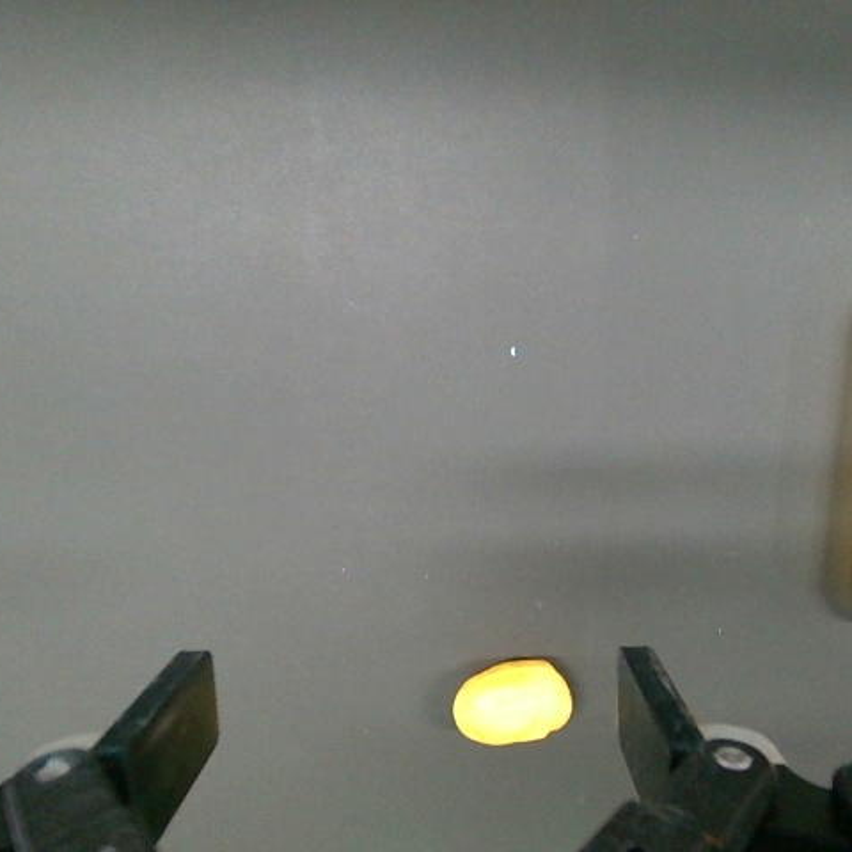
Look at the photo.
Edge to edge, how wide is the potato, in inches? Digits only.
2.4
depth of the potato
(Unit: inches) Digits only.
20.4
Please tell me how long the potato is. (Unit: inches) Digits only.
3.7
